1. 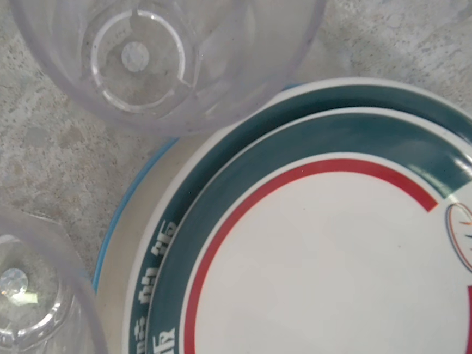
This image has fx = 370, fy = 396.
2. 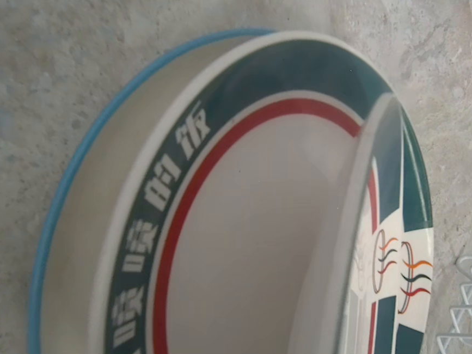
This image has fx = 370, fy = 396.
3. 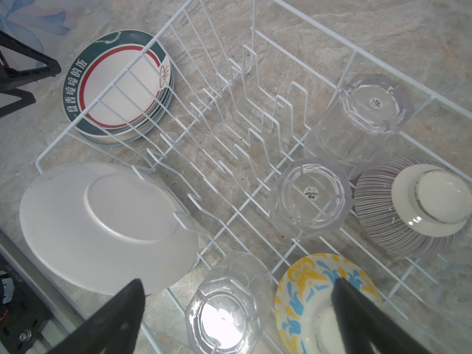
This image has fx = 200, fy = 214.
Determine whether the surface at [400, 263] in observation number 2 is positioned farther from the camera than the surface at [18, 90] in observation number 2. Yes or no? Yes
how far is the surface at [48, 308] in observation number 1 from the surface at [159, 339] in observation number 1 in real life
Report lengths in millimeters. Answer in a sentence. The surface at [48, 308] in observation number 1 lies at a distance from the surface at [159, 339] in observation number 1 of about 59 mm.
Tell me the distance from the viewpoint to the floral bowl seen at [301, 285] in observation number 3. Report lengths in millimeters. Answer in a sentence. The scene depth at the floral bowl seen at [301, 285] in observation number 3 is 207 mm.
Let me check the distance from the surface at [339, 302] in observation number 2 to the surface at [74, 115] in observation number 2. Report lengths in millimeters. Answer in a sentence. The surface at [339, 302] in observation number 2 and the surface at [74, 115] in observation number 2 are 105 mm apart.
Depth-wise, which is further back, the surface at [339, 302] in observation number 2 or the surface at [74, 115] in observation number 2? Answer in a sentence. When the surface at [339, 302] in observation number 2 and the surface at [74, 115] in observation number 2 are compared by camera distance, the farther is the surface at [74, 115] in observation number 2.
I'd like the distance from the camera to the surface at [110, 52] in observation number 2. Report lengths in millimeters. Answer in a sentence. The camera is separated from the surface at [110, 52] in observation number 2 by 142 mm.
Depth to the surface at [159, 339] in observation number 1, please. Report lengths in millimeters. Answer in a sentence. In camera coordinates, the surface at [159, 339] in observation number 1 has a depth of 139 mm.
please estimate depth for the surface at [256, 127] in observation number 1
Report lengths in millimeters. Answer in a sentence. The z-distance from the camera to the surface at [256, 127] in observation number 1 is 154 mm.
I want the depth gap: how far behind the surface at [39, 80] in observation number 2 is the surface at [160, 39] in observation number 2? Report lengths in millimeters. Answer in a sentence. The front-to-back separation from the surface at [39, 80] in observation number 2 back to the surface at [160, 39] in observation number 2 is 23 mm.
